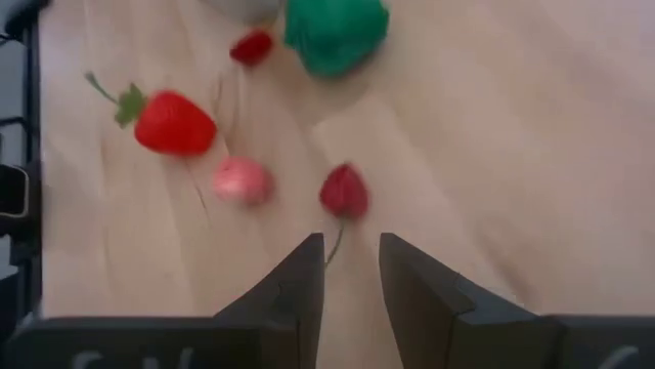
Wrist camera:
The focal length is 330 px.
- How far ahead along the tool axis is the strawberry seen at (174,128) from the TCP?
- Around 9.1 cm.
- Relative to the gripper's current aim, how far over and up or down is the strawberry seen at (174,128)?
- Left 9.6 cm, then up 2.1 cm.
